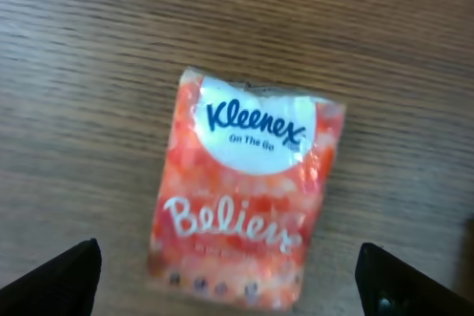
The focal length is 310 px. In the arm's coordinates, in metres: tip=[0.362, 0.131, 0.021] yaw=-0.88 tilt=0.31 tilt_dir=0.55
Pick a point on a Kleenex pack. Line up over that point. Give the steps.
Kleenex pack: at (245, 187)
Spot straight below the gripper: (227, 253)
Offset right in the image: about 0.005 m
Offset up in the image: about 0.022 m
Image right, in the arm's axes = (cos(yaw), sin(yaw)) = (cos(-0.88), sin(-0.88)) = (0.637, -0.771)
Image up, in the arm's axes = (-sin(yaw), cos(yaw)) = (0.771, 0.637)
Move = offset right * image right + offset up * image up = 0.005 * (0.637, -0.771) + 0.022 * (0.771, 0.637) = (0.020, 0.010) m
Goal = tip + move = (0.362, 0.131) + (0.020, 0.010) = (0.382, 0.141) m
Length of the move = sqrt(0.020^2 + 0.010^2) = 0.022 m
Already lined up (within 0.02 m)? 0.022 >= 0.02, so no
